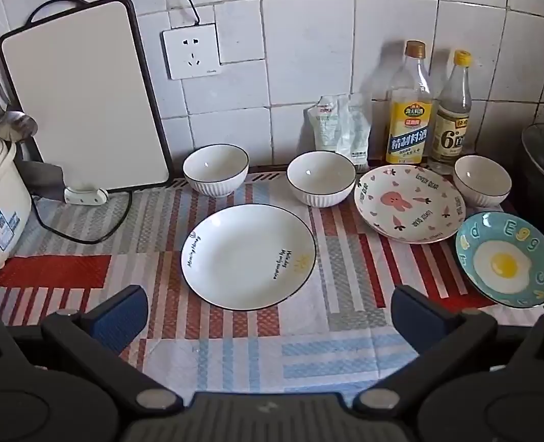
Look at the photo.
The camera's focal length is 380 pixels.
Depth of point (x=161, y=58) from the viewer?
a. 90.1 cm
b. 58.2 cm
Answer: b
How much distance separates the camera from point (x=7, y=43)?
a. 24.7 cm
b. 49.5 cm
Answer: b
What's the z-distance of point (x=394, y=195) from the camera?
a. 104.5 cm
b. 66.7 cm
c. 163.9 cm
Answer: b
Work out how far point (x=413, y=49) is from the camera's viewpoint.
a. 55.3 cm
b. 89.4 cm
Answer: a
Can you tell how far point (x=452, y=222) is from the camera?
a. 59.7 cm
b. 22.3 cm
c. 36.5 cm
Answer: a
